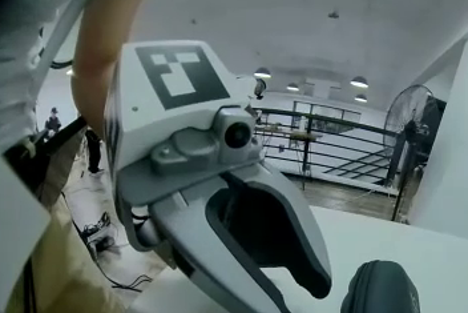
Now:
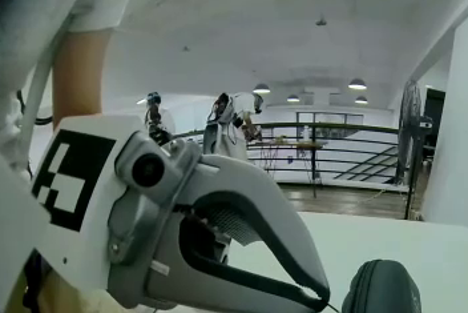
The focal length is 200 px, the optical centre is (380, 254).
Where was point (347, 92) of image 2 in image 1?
[348, 88]
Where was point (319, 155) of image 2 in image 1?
[312, 147]
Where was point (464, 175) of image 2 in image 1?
[455, 185]
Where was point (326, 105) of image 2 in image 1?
[325, 99]
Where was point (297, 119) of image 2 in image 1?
[293, 108]
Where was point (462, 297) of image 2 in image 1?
[453, 304]
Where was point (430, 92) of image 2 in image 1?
[430, 100]
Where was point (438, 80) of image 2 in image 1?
[440, 89]
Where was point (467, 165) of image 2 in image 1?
[459, 176]
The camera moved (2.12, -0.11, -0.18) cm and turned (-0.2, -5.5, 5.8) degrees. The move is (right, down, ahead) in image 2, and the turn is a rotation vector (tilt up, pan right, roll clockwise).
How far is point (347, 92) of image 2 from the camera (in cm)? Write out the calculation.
Match in image 1: (348, 88)
Lens distortion: too large to triangulate
Estimated depth ≈ 354.8 cm
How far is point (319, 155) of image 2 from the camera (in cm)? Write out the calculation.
Match in image 1: (312, 147)
Lens distortion: too large to triangulate
Estimated depth ≈ 326.6 cm
